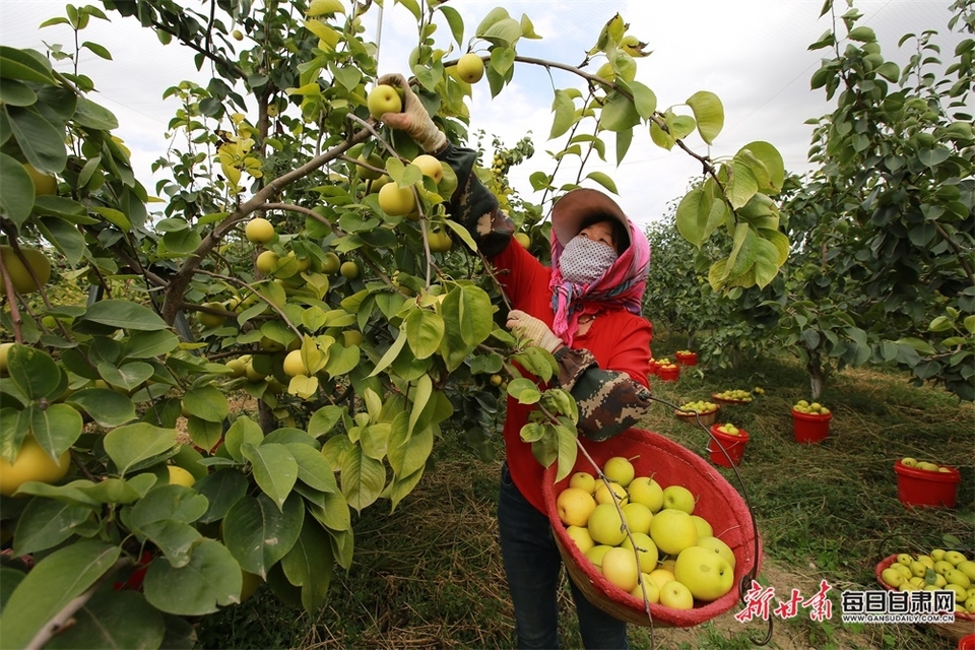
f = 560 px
Operator: depth of the white knit glove at (412,117)
Roughly is fine.
Robot: 93 centimetres.
Operator: Work out how much farther the red plastic basket at (707,506) lies from the camera than the green leaf at (194,582) does. Roughly is fine.
Robot: 53 centimetres.
Operator: the depth at the spot at pixel (566,213)? Roughly is fine.
Robot: 129 centimetres.
Operator: In the actual world, the spot at pixel (8,469) is how far from the red plastic basket at (707,506)? Roughly is fine.
Robot: 105 centimetres.
Operator: Camera-to-floral headscarf range? Roughly is fine.
Robot: 119 centimetres.
